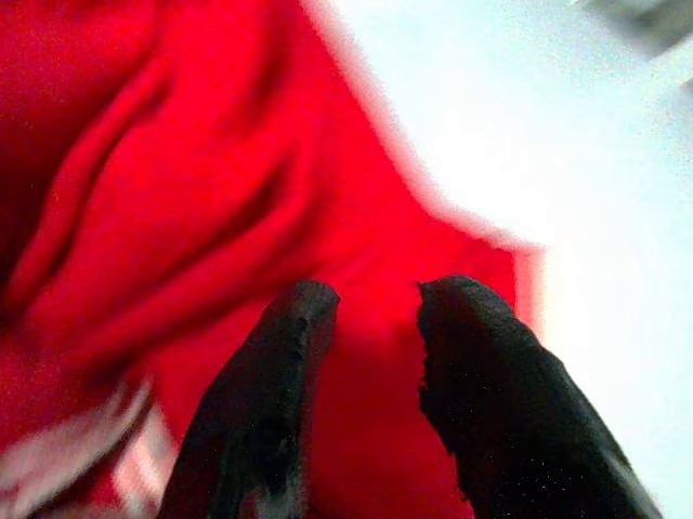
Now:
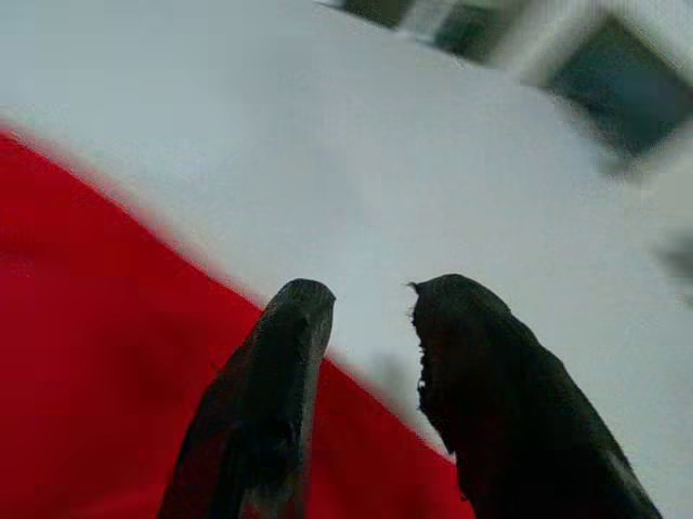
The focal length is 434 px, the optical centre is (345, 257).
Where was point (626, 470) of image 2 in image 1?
on the gripper
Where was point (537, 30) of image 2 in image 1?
out of view
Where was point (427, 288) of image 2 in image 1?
on the gripper
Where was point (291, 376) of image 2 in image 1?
on the gripper
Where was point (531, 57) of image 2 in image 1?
out of view
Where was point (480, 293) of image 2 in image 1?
on the gripper
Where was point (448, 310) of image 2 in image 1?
on the gripper
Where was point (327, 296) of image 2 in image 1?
on the gripper
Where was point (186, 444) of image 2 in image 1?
on the gripper
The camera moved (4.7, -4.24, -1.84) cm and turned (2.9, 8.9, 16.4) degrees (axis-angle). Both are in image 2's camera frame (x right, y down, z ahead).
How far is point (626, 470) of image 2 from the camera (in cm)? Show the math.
Match in image 1: it moves with the camera, so can't triangulate
Depth: about 5.8 cm
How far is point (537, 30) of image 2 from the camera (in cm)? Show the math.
Match in image 1: out of view, so can't triangulate
Depth: about 79.8 cm
